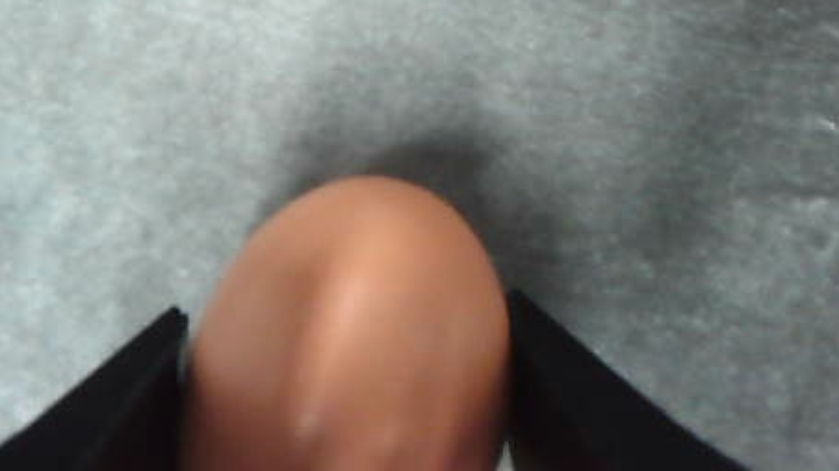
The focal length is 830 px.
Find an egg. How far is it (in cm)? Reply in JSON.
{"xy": [348, 381], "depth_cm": 8.9}
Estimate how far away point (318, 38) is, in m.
0.142
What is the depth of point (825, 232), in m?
0.128
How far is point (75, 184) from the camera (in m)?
0.145
